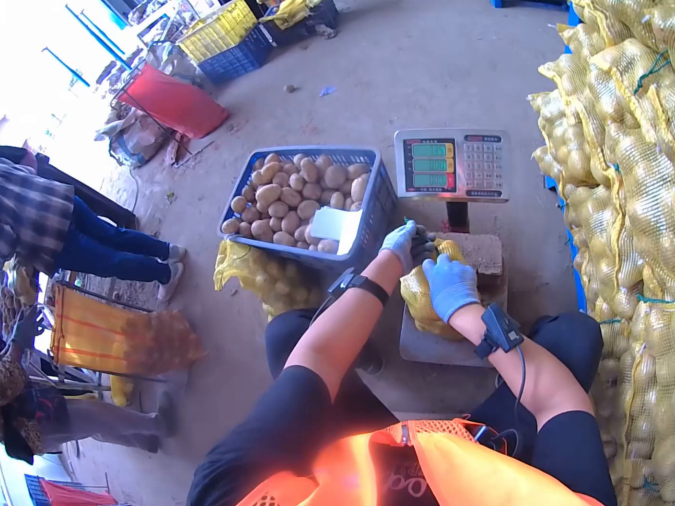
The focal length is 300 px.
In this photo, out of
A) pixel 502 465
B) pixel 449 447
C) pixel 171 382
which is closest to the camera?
pixel 502 465

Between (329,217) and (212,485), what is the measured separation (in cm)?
72.2

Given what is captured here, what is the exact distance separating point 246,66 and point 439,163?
1938 mm

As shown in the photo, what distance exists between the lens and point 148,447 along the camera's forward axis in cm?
103.6

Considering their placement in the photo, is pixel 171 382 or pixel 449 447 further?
pixel 171 382

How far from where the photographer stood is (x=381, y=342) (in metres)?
0.883

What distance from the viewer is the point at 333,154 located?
2.928ft

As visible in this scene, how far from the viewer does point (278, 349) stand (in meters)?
0.511

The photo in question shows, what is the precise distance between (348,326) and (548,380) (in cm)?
30.7

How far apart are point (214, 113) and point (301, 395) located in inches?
75.58

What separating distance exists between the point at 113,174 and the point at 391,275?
130.06 inches

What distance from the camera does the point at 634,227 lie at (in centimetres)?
26.6

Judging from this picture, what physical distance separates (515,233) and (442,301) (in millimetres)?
564

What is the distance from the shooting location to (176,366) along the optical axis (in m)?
1.101

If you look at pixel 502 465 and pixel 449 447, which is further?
pixel 449 447

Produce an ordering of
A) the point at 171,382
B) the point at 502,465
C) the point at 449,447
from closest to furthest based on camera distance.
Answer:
the point at 502,465
the point at 449,447
the point at 171,382

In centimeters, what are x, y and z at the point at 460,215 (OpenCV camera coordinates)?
(34.5, -10.8, 77.7)

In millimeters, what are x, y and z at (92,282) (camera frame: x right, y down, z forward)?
(-2040, 233, 1802)

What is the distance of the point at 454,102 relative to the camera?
1.110 m

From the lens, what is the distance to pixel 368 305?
46.1 centimetres

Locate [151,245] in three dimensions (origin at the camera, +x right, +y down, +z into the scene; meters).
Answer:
(-0.956, -0.039, 1.291)

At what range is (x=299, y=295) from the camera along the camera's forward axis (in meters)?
1.003
